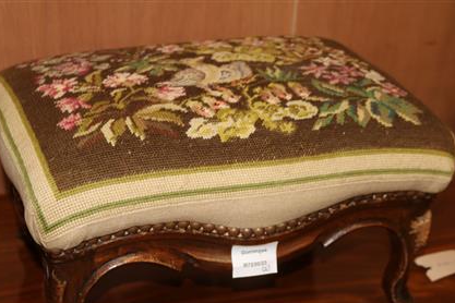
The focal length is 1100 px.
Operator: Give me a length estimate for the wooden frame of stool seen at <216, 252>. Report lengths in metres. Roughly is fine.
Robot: roughly 0.35 metres
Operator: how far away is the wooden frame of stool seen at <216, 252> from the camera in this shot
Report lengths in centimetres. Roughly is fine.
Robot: roughly 99 centimetres
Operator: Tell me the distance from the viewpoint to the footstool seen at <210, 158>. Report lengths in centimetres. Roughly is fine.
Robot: roughly 93 centimetres
